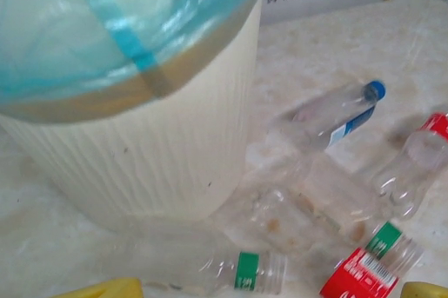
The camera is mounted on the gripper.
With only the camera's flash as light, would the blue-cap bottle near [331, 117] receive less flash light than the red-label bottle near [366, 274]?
Yes

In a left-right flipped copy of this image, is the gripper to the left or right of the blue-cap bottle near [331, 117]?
Right

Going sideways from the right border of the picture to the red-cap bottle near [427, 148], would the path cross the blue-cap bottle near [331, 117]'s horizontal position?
No

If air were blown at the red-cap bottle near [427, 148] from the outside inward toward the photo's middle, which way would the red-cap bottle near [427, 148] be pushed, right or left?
Left

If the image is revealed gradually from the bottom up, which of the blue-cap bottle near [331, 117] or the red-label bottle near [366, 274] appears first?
The red-label bottle

